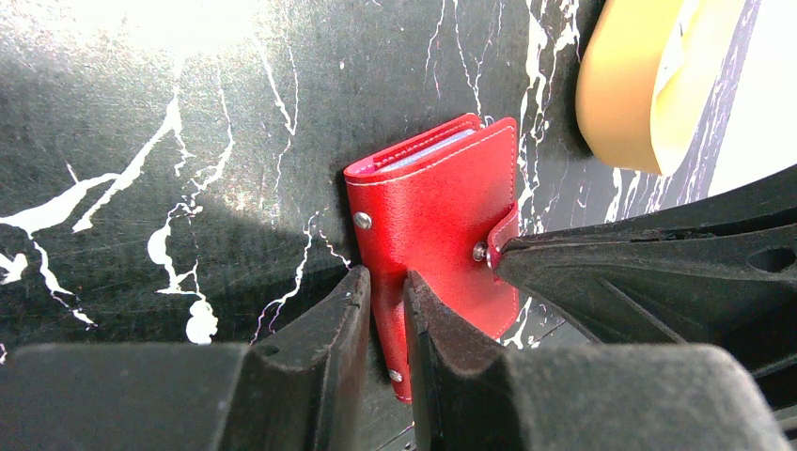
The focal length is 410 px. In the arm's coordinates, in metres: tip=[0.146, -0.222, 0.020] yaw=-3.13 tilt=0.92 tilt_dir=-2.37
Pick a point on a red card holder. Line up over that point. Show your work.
Red card holder: pixel (432, 204)
Where the gripper would land: (384, 277)
Gap right in the picture ≈ 0.012 m
Gap up in the picture ≈ 0.028 m
Picture right, in the arm's axes = (cos(yaw), sin(yaw)) = (cos(-3.13), sin(-3.13)) = (-1.000, -0.012)
Picture up, in the arm's axes = (-sin(yaw), cos(yaw)) = (0.012, -1.000)
Move = gap right × picture right + gap up × picture up = 0.012 × (-1.000, -0.012) + 0.028 × (0.012, -1.000) = (-0.012, -0.028) m
Target = tip + move = (0.146, -0.222) + (-0.012, -0.028) = (0.134, -0.250) m
Length of the move = √((-0.012)² + (-0.028)²) = 0.030 m
Lined up before moving (within 0.02 m)? 0.030 ≥ 0.02, so no
